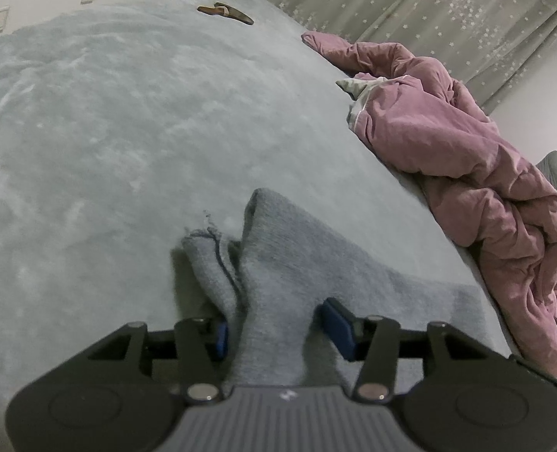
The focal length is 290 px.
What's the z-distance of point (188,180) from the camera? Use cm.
19.3 cm

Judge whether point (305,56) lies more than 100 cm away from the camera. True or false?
false

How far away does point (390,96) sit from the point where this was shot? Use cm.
49.3 cm

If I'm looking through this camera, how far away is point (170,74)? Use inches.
10.3 in

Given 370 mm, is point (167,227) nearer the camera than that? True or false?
true

